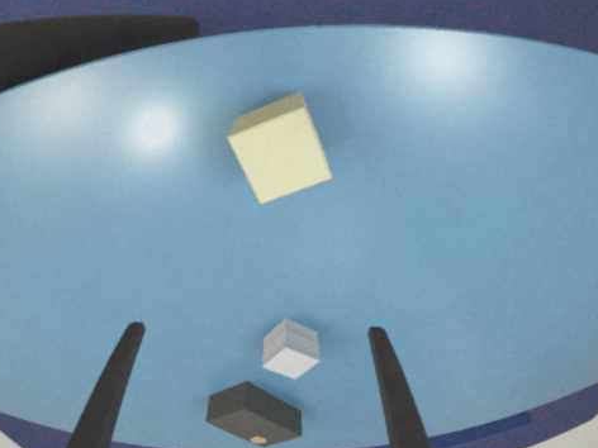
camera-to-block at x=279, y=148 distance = 0.211 metres
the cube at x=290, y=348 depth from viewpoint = 0.332 metres
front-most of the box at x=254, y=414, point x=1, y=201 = point x=1, y=201
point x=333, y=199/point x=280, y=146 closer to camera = point x=280, y=146
